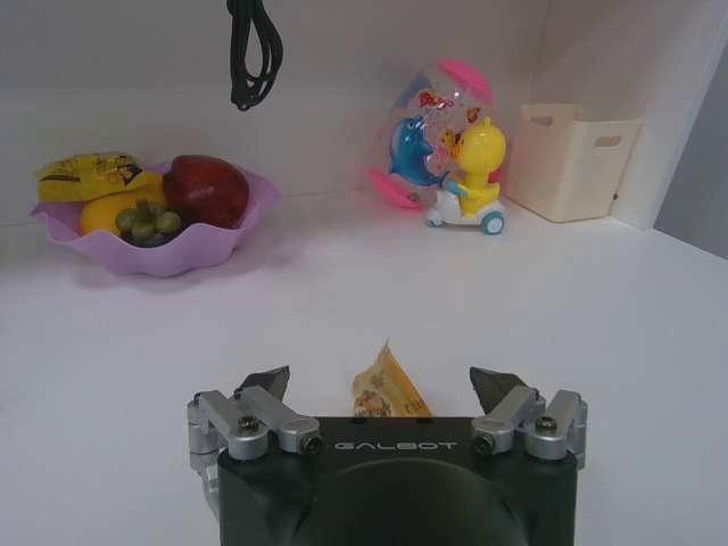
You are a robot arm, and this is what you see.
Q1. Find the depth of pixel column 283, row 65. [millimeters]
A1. Pixel column 283, row 65 sits about 517 mm away.

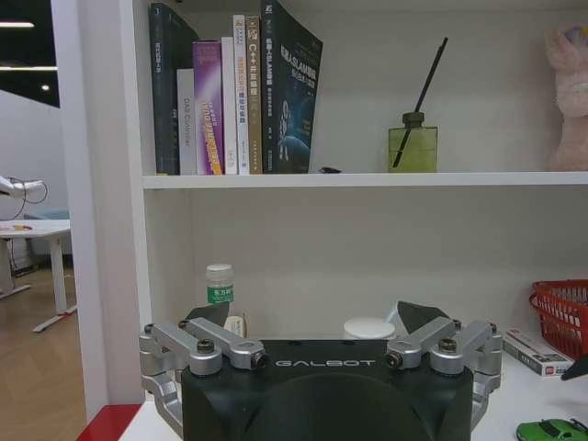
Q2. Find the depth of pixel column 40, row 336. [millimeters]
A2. Pixel column 40, row 336 sits about 2604 mm away.

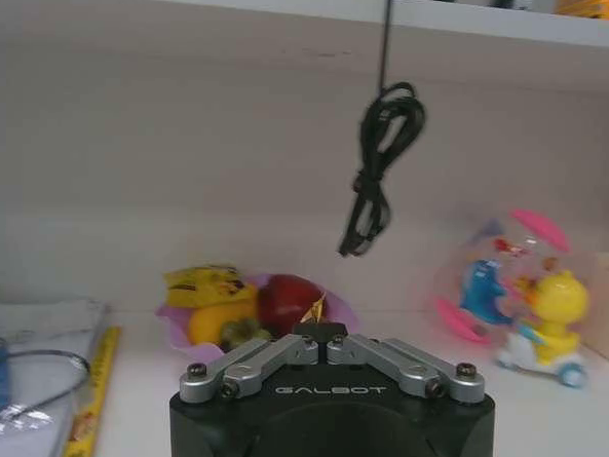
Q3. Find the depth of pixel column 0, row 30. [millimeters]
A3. Pixel column 0, row 30 sits about 369 mm away.

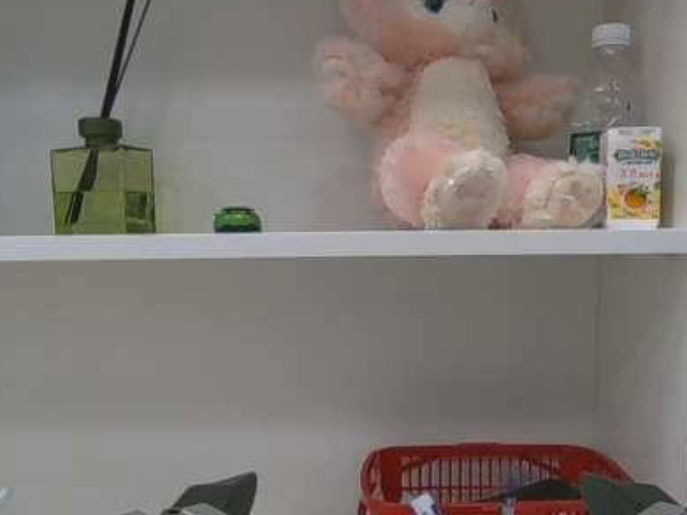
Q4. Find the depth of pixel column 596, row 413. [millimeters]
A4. Pixel column 596, row 413 sits about 731 mm away.

